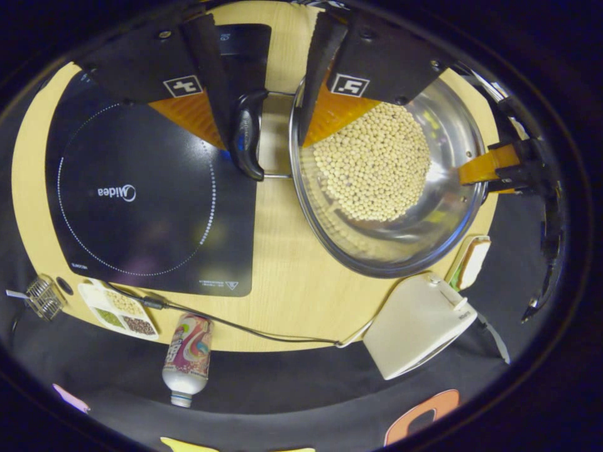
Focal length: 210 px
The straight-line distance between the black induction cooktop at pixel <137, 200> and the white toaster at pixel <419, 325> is 41.4 cm.
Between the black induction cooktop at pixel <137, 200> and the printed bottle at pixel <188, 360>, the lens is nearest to the black induction cooktop.
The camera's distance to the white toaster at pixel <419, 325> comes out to 23.6 cm.
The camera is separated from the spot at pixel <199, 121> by 9.0 cm.
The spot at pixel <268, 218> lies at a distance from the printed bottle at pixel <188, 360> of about 25.9 cm.
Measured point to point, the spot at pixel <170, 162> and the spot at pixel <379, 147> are 21.4 cm apart.
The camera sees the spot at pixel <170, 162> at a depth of 14.4 cm.
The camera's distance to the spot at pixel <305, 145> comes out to 14.3 cm.
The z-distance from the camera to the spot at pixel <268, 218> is 23.7 cm.
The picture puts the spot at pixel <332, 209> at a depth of 21.4 cm.
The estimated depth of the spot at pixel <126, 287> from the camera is 22.4 cm.
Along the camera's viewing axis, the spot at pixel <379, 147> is 19.9 cm out.
